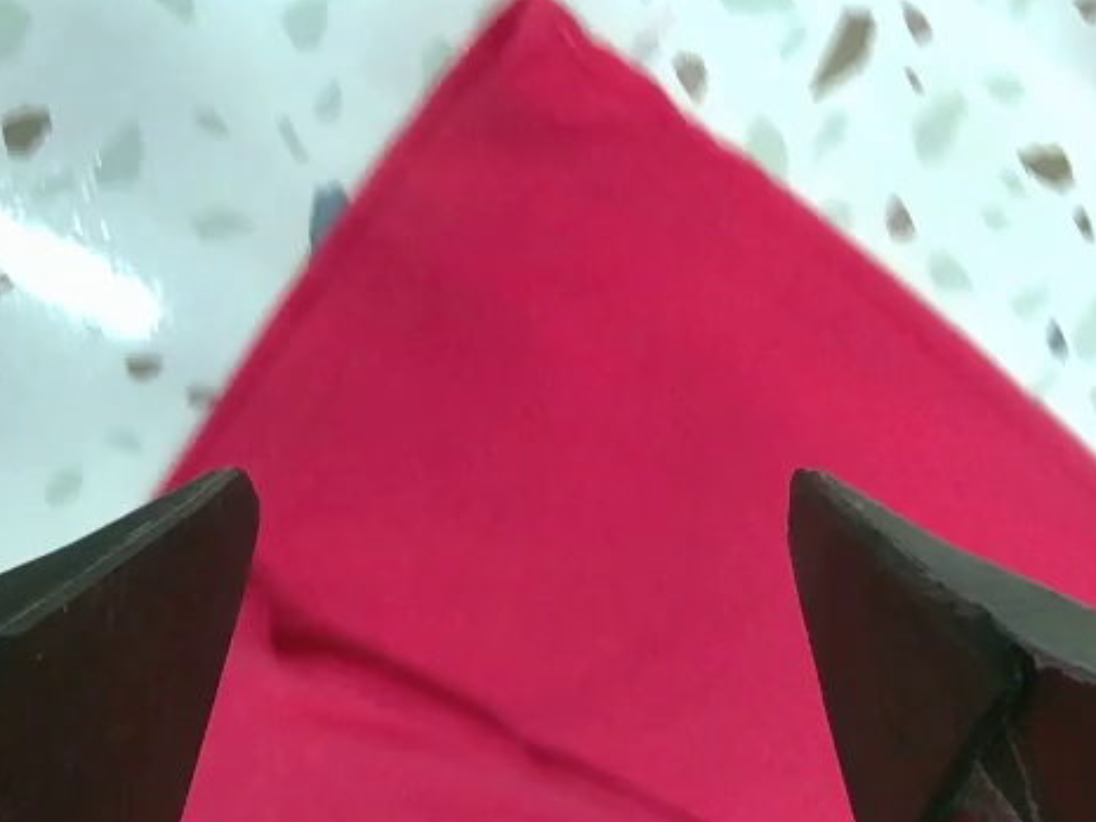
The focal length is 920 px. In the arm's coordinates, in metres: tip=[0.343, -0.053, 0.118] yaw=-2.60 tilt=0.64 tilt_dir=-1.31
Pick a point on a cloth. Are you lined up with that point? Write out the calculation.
Cloth: at (531, 406)
Going straight down, the gripper lands at: (455, 339)
Error right in the picture ≈ 0.020 m
Error up in the picture ≈ -0.020 m
Picture right, in the arm's axes = (cos(yaw), sin(yaw)) = (cos(-2.60), sin(-2.60)) = (-0.857, -0.516)
Picture up, in the arm's axes = (-sin(yaw), cos(yaw)) = (0.516, -0.857)
Move = error right · picture right + error up · picture up = 0.020 · (-0.857, -0.516) + (-0.020) · (0.516, -0.857) = (-0.027, 0.007) m
New position = tip + move = (0.343, -0.053) + (-0.027, 0.007) = (0.316, -0.046) m
Length of the move = √((-0.027)² + 0.007²) = 0.028 m
Lined up (within 0.02 m)? 0.028 ≥ 0.02, so no
